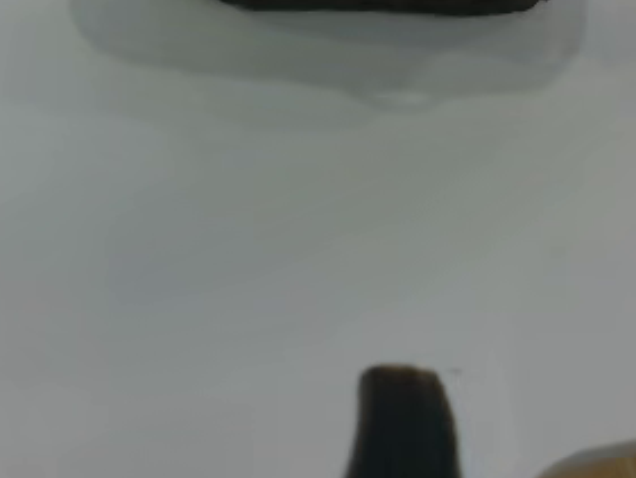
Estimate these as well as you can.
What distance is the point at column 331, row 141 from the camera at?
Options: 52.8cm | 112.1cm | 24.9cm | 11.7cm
52.8cm
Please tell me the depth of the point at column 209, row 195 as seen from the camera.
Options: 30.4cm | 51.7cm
51.7cm
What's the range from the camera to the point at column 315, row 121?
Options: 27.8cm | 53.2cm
53.2cm
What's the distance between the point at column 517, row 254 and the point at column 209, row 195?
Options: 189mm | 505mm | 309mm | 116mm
116mm
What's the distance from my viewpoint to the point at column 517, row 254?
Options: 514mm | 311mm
514mm
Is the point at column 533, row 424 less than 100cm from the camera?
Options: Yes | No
Yes
